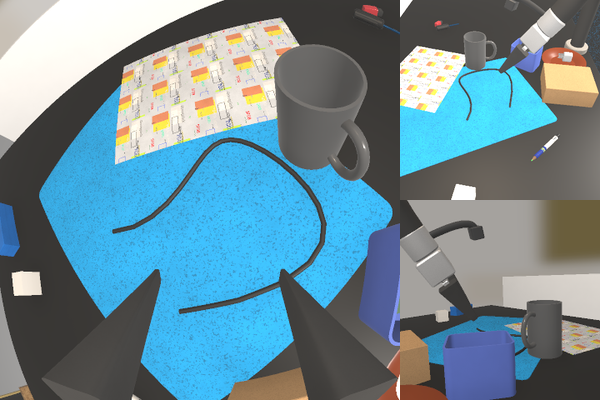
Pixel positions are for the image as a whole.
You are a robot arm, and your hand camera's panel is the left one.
Query: For this photo, is the screwdriver at <372, 21> or the mug at <317, 126> closer to the camera? Tell me briefly.
Result: The mug is closest.
Query: For this photo, is the bin at <386, 279> or pixel <245, 156> closer to the camera? Tell me briefly.
Result: The bin at <386, 279> is closest.
Query: For this photo, is pixel <251, 213> or pixel <6, 208> closer to the camera? Tell me briefly.
Result: Pixel <251, 213> is closest.
Query: For this photo, is pixel <218, 178> or pixel <3, 98> closer to the camera? Tell me briefly.
Result: Pixel <218, 178> is closest.
Query: Based on this photo, what's the distance between the screwdriver at <372, 21> and the bin at <386, 279>? Tell me briefly.
Result: Best guess: 393 millimeters.
